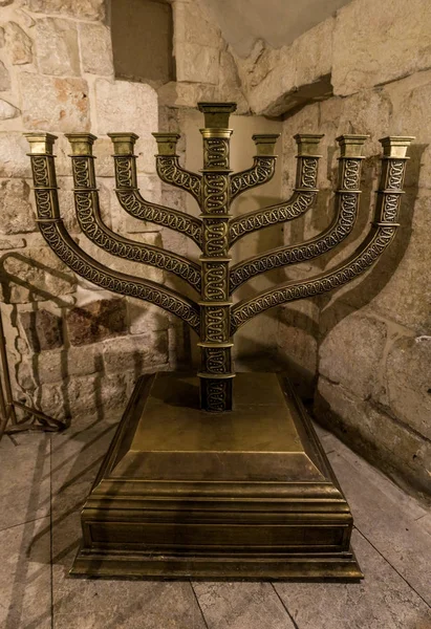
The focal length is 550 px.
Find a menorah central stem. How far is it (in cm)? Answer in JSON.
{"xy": [215, 263], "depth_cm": 221.6}
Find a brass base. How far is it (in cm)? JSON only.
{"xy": [215, 489], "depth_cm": 199.3}
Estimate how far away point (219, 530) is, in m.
2.01
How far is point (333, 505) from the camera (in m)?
1.96
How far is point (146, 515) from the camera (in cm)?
198.9
